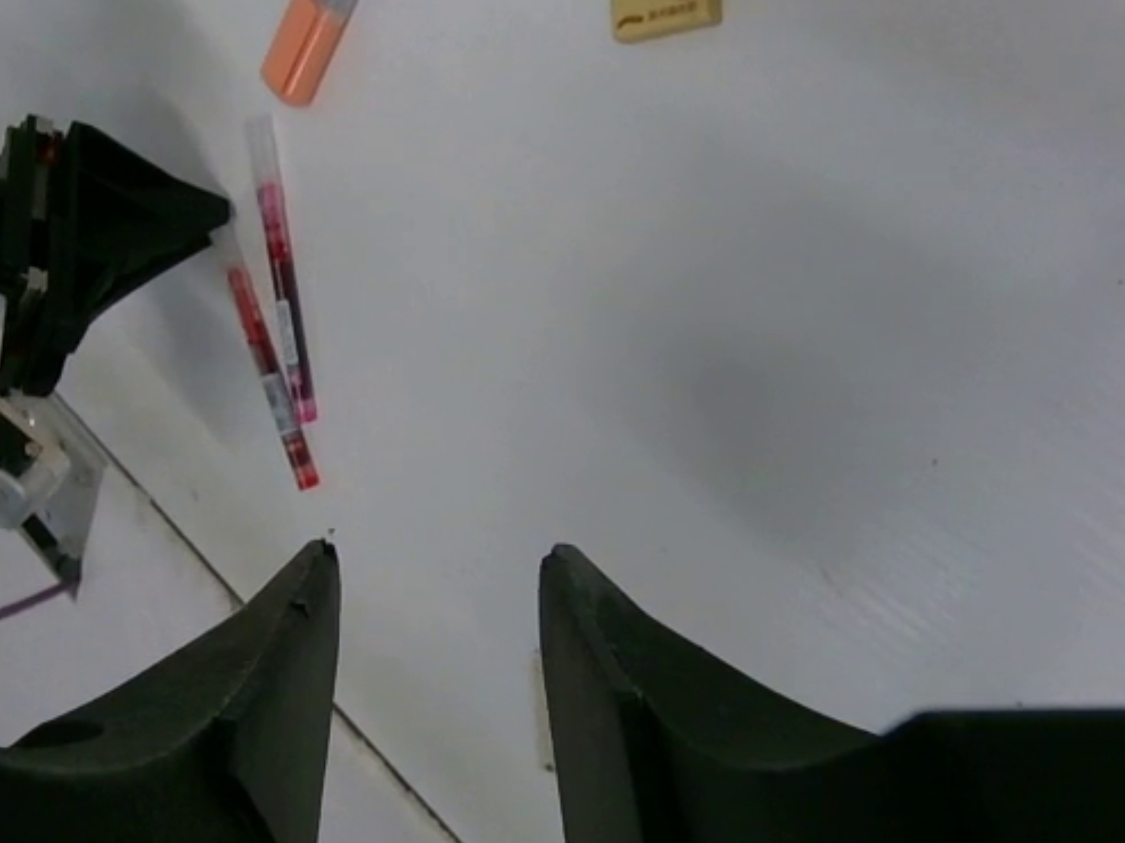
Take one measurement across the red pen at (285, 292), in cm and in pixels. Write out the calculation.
Actual span ≈ 14.0 cm
Edges: (259, 119), (305, 421)
Span in pixels = √((305 - 259)² + (421 - 119)²) = 305 px
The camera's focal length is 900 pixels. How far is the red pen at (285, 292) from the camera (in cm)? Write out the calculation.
Depth = focal length × actual span / span in pixels = 900 × 14.0 / 305 = 41.3 cm
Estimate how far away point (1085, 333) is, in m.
0.236
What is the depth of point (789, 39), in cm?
26.4
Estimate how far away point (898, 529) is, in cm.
27.5
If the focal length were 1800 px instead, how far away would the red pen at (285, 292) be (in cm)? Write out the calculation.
Depth = focal length × actual span / span in pixels = 1800 × 14.0 / 305 = 82.6 cm
